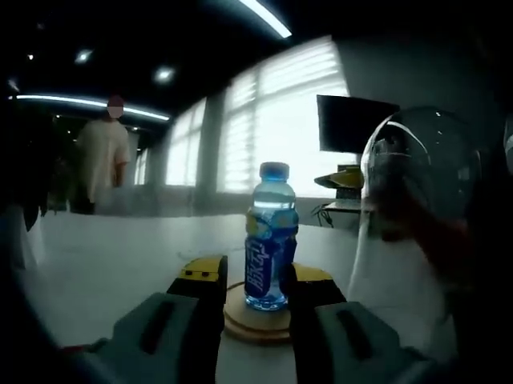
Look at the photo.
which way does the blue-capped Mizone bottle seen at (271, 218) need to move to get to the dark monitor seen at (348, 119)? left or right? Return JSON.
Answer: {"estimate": "right"}
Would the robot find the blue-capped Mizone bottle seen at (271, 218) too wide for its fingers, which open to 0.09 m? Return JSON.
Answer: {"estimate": false}
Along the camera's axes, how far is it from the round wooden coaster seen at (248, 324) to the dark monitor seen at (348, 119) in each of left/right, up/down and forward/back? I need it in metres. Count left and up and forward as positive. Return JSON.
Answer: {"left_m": -0.547, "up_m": 0.586, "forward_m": 0.714}
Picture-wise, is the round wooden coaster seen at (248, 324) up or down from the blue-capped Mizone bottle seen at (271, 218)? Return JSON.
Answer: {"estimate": "down"}
